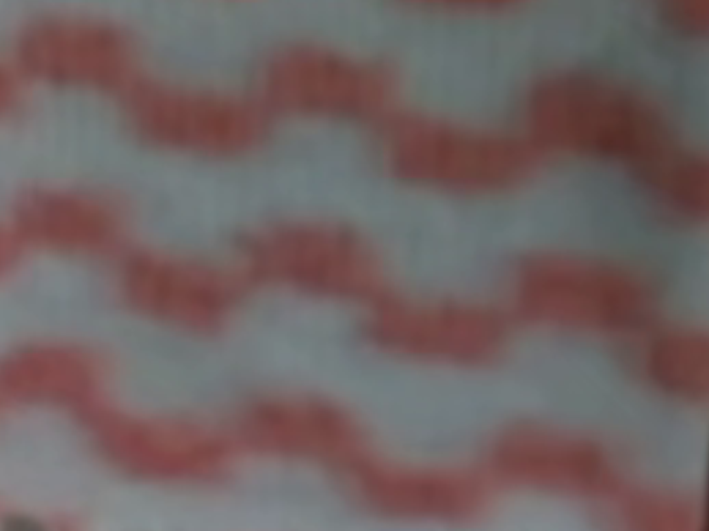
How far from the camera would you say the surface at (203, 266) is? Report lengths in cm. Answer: 14.2
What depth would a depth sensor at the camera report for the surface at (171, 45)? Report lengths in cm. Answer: 14.0
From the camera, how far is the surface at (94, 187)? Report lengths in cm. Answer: 14.4
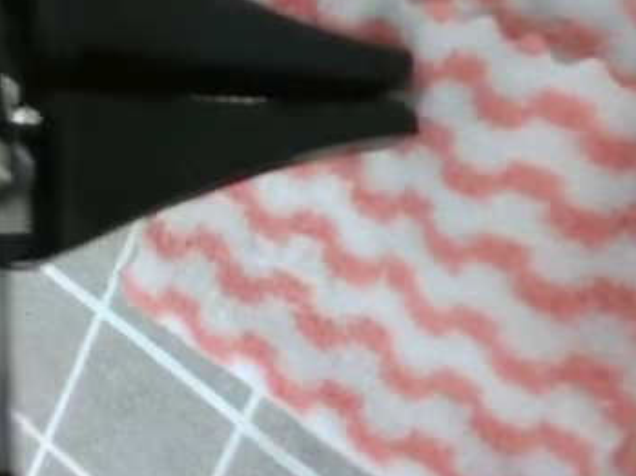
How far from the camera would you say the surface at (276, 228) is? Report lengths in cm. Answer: 21.8
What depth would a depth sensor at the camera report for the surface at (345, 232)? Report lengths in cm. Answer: 20.8
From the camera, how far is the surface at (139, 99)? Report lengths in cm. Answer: 17.7
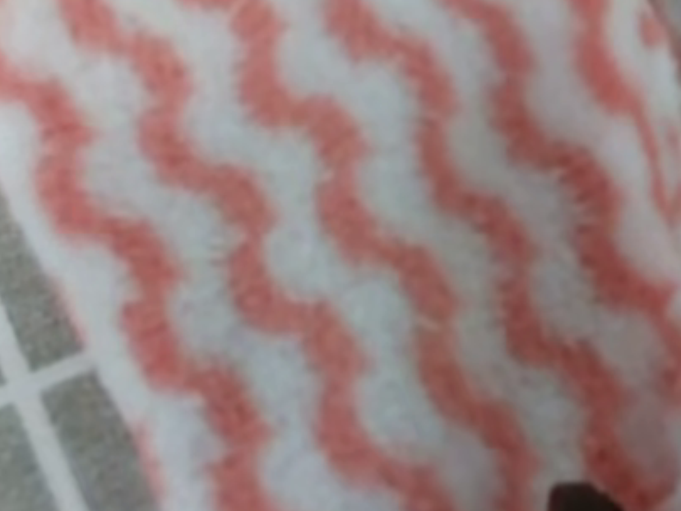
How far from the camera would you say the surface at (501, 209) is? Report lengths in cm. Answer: 13.7
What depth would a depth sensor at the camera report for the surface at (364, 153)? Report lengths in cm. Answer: 13.7
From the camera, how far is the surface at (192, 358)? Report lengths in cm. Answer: 12.7
